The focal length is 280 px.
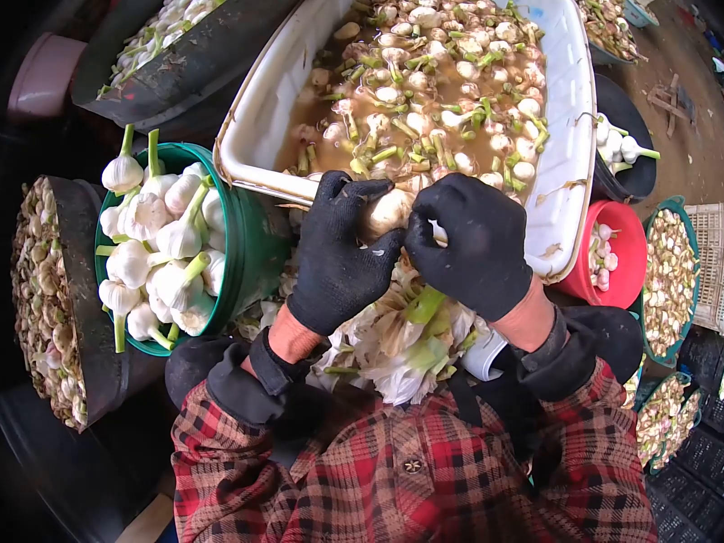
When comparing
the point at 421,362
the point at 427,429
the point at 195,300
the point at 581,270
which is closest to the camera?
the point at 427,429

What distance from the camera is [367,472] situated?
20.9cm

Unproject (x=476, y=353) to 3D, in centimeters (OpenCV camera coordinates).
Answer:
(20.1, 14.4, 44.8)

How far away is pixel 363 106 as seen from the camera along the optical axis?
16.36 inches

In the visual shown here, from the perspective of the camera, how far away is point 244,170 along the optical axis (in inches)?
11.89

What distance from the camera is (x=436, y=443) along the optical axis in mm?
213

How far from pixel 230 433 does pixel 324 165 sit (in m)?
0.40

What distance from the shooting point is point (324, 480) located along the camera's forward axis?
19.4cm

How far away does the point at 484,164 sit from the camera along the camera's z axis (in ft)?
1.37

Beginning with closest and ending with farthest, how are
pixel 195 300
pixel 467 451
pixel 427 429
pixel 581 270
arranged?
pixel 467 451 < pixel 427 429 < pixel 195 300 < pixel 581 270

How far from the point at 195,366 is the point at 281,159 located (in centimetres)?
34.8

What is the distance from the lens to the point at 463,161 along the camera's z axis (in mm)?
414

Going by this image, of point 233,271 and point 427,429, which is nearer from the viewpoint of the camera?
point 427,429

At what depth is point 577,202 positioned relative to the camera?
0.29 meters

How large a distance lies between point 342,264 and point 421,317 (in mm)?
195

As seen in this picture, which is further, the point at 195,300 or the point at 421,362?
the point at 421,362

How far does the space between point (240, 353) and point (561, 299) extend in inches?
25.68

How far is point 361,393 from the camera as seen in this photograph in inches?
15.24

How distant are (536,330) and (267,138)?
0.42 meters

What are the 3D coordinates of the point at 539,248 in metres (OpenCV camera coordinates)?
(0.260, -0.036, 0.349)

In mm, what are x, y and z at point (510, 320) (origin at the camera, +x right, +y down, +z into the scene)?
(117, 38, 196)

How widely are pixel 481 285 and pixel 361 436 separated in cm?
19.1

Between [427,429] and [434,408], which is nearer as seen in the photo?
[427,429]
